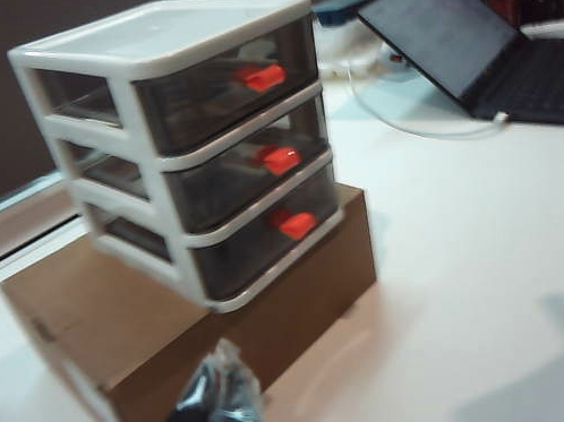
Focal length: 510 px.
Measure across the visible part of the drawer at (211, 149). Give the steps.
Physical size ≈ 19.4 cm
Opposite edges: (71, 196), (323, 113)
Apparent size = √((323 − 71)² + (196 − 113)²) = 265 px
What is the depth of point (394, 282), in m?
0.437
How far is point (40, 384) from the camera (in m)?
0.427
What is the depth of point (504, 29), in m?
0.819
